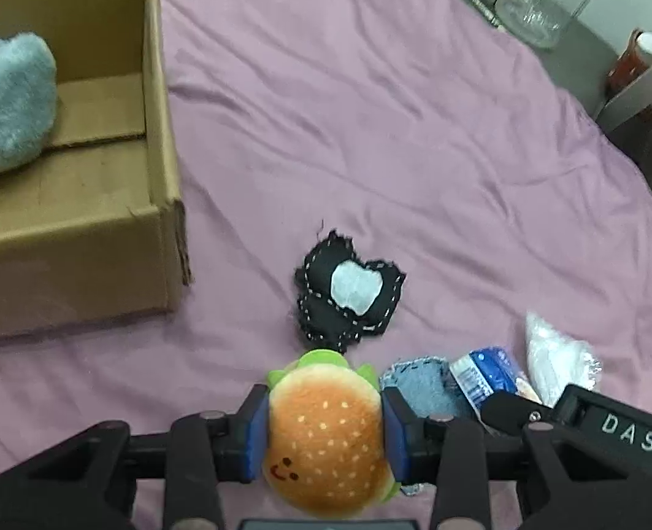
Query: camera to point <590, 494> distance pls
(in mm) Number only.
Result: 60
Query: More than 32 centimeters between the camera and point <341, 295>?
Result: nope
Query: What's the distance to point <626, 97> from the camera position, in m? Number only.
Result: 0.545
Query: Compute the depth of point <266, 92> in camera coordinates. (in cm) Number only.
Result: 31.6
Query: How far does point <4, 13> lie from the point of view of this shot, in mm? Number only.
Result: 200
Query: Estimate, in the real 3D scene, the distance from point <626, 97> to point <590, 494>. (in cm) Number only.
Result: 69.8
